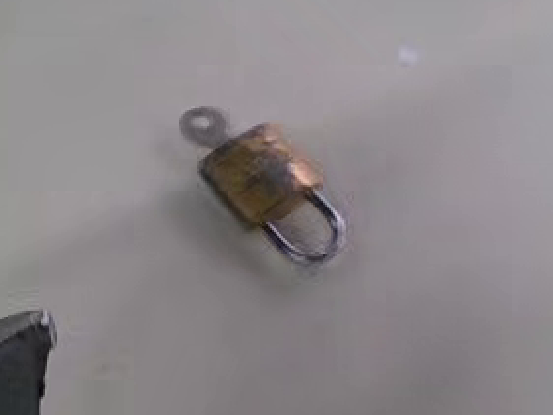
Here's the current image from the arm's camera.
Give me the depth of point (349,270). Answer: roughly 186 millimetres
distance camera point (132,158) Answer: roughly 201 millimetres
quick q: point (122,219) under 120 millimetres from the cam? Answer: no
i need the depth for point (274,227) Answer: roughly 192 millimetres
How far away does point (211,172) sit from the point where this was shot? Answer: roughly 196 millimetres
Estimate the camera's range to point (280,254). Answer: roughly 188 millimetres
